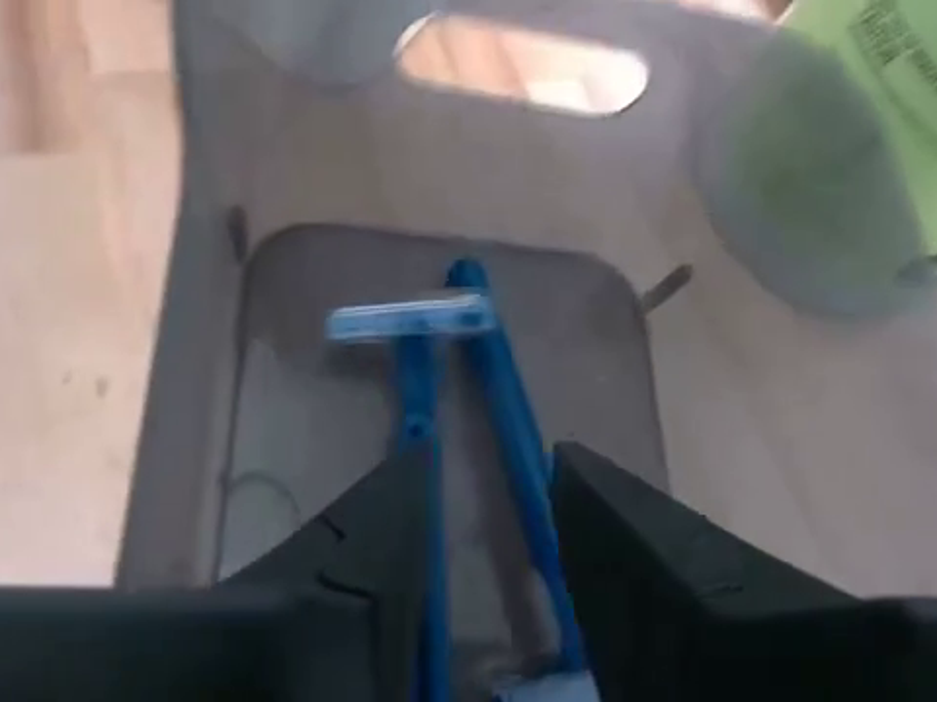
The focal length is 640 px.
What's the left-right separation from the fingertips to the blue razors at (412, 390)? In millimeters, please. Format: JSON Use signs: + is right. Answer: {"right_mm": -19}
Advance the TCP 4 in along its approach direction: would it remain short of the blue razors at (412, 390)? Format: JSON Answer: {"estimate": false}
